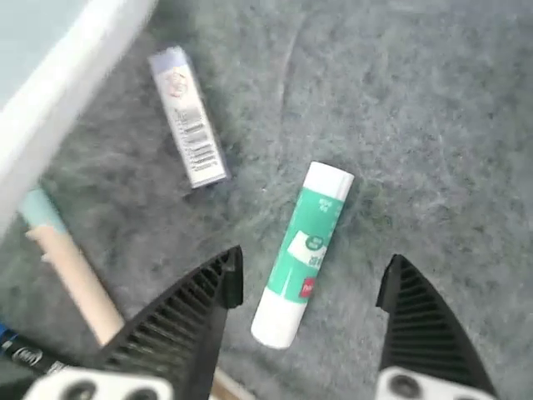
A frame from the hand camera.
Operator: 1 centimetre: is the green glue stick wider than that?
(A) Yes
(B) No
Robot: A
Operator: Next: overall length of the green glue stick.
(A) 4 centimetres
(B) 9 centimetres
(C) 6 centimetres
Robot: B
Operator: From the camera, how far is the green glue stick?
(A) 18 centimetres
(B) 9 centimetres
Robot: A
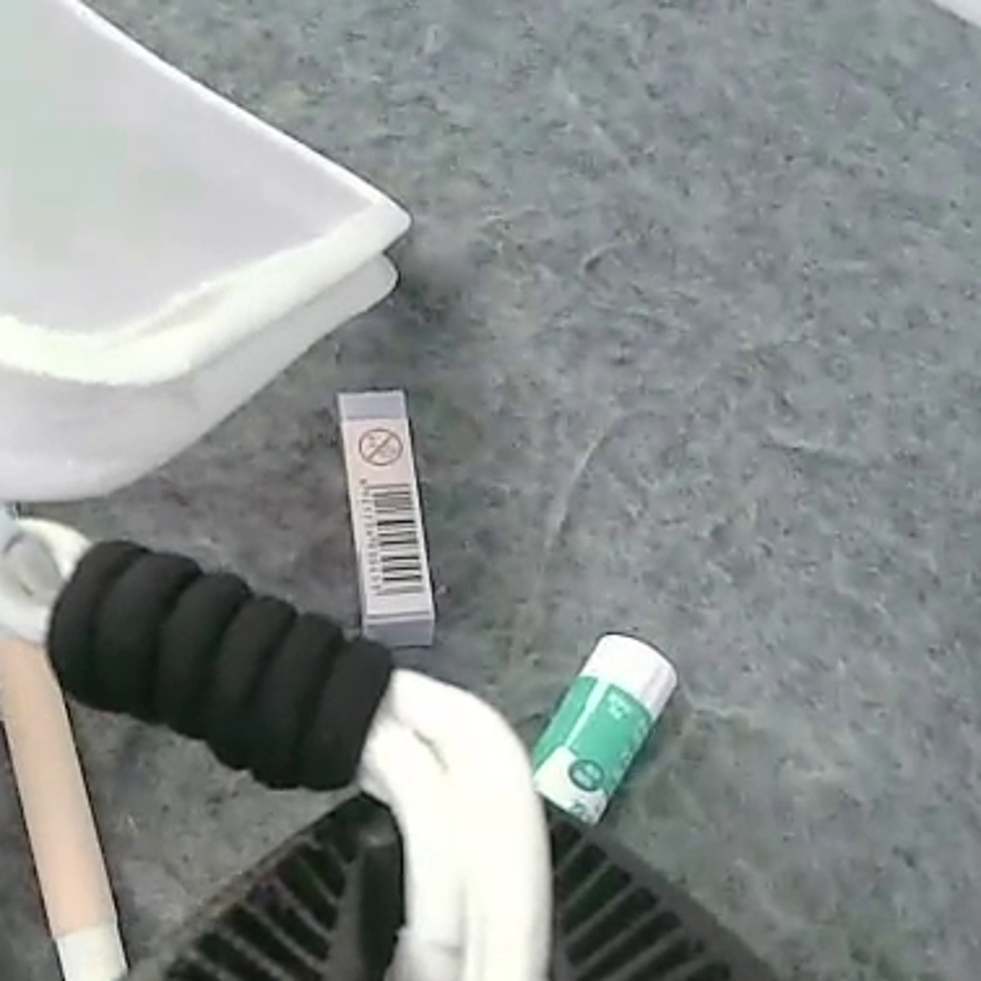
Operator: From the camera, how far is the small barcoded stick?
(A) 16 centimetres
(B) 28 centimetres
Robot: B
